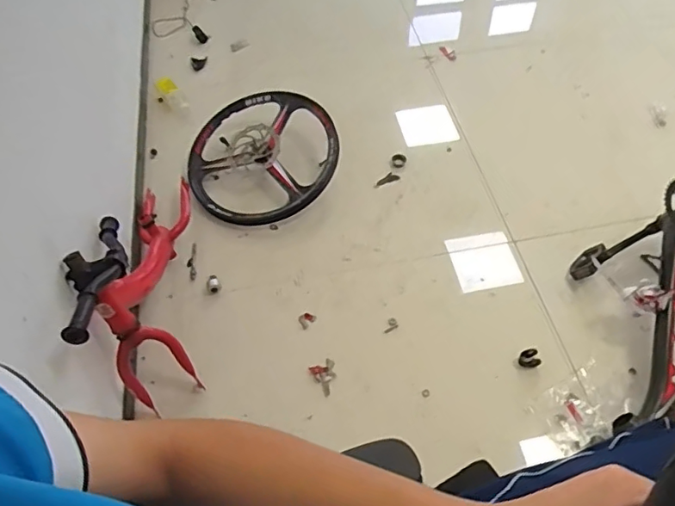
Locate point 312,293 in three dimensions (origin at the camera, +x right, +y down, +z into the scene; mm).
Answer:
(-58, 96, 1293)

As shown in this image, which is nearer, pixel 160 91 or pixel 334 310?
pixel 334 310

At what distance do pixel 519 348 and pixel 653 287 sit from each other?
304 millimetres

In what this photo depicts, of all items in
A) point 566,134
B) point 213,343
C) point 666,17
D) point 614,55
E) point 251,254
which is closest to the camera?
point 213,343

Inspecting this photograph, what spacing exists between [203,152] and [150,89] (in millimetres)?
329

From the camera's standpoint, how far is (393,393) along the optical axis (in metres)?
1.13

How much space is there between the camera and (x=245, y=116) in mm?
1582

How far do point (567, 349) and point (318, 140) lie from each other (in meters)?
0.89

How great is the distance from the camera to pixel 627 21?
78.74 inches

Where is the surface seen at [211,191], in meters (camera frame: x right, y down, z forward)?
(-0.339, -0.166, 1.476)

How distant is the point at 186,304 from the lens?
50.71 inches

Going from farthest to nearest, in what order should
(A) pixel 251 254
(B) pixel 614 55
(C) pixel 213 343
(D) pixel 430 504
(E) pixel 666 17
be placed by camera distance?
(E) pixel 666 17 > (B) pixel 614 55 > (A) pixel 251 254 > (C) pixel 213 343 > (D) pixel 430 504

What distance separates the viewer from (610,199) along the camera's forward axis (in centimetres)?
144.0

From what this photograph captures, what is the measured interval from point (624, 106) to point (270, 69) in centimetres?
114.7

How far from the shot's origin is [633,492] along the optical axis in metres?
0.28

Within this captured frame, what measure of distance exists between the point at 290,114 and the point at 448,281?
656 millimetres

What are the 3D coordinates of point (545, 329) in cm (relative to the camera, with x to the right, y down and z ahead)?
(46.7, 17.2, 119.4)

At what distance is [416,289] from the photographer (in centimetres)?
127.9

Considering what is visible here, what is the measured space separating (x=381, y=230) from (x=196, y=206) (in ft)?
1.61

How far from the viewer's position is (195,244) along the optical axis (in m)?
1.36

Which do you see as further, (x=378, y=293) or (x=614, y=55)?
(x=614, y=55)

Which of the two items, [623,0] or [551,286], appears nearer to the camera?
[551,286]

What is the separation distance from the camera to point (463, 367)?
1.16 metres
